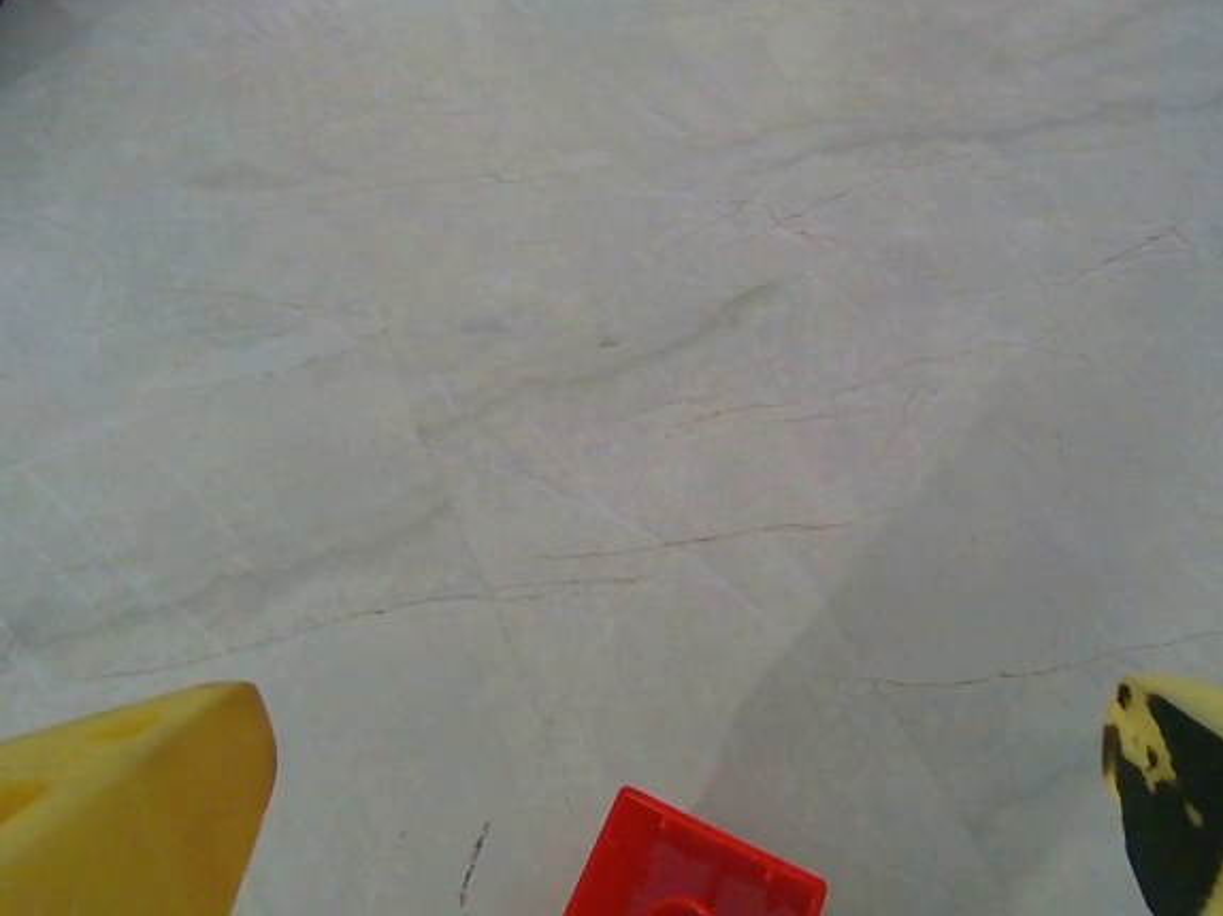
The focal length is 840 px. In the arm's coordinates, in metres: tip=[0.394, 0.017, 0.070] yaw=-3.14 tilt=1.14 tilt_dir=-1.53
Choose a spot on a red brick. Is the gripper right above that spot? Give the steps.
Red brick: at (693, 878)
Where the gripper would land: (705, 800)
Error right in the image ≈ -0.002 m
Error up in the image ≈ -0.009 m
Image right, in the arm's axes = (cos(yaw), sin(yaw)) = (cos(-3.14), sin(-3.14)) = (-1.000, -0.002)
Image up, in the arm's axes = (-sin(yaw), cos(yaw)) = (0.002, -1.000)
Move = error right · image right + error up · image up = -0.002 · (-1.000, -0.002) + (-0.009) · (0.002, -1.000) = (0.002, 0.009) m
Target = tip + move = (0.394, 0.017) + (0.002, 0.009) = (0.396, 0.026) m
Distance to move = √(0.002² + 0.009²) = 0.009 m
Lined up (within 0.02 m)? 0.009 < 0.02, so yes
